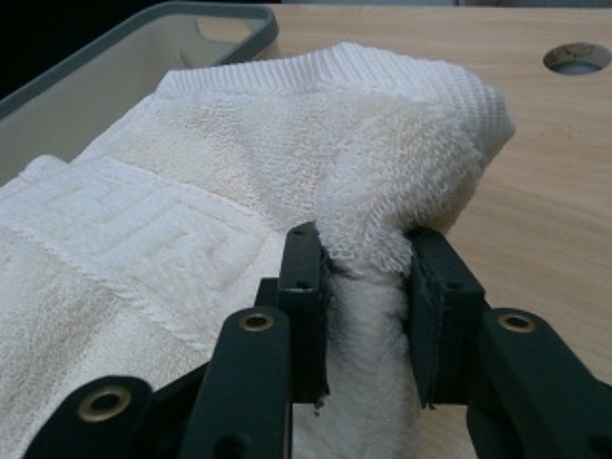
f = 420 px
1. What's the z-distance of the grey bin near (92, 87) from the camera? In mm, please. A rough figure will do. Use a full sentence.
The grey bin near (92, 87) has a depth from the camera of 415 millimetres.
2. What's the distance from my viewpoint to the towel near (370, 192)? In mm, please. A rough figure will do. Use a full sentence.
From where the picture was taken, the towel near (370, 192) is about 94 millimetres away.
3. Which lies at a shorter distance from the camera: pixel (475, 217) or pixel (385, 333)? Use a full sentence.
Checking pixel (475, 217) against pixel (385, 333), the one with less depth is pixel (385, 333).
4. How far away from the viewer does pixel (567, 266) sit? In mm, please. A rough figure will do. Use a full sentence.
The photo places pixel (567, 266) at a depth of 220 millimetres.
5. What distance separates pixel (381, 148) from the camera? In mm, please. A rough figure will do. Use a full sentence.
Along the camera's viewing axis, pixel (381, 148) is 97 millimetres out.
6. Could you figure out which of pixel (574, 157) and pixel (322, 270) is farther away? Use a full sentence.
Depth comparison of pixel (574, 157) and pixel (322, 270): the farther is pixel (574, 157).
